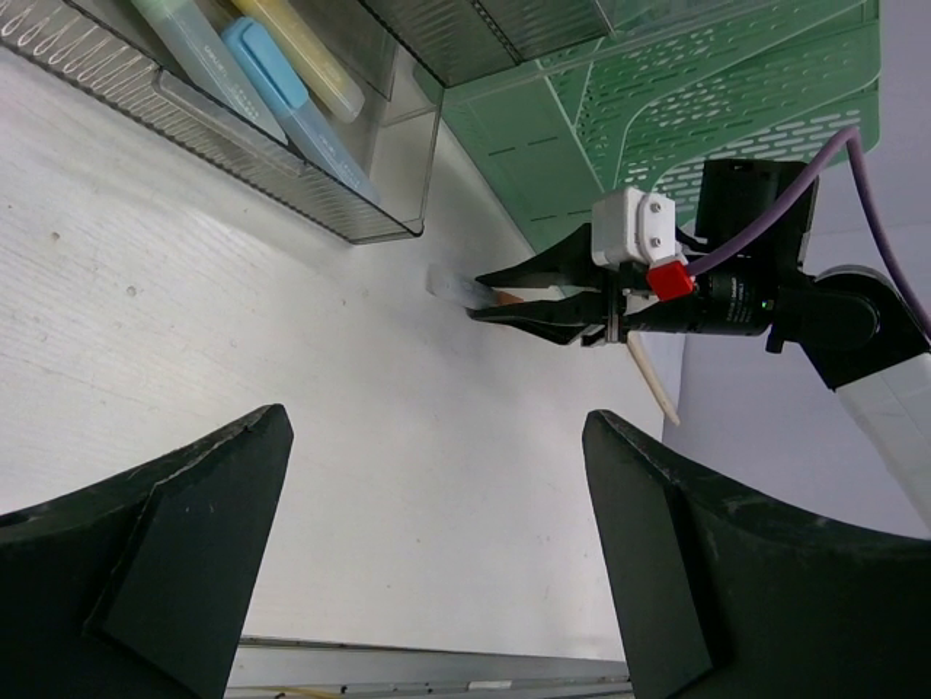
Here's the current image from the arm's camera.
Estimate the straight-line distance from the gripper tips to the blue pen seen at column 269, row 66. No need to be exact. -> 22 cm
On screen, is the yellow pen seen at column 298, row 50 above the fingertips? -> yes
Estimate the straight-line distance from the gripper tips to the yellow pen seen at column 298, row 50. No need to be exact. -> 24 cm
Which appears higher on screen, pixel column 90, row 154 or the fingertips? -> pixel column 90, row 154
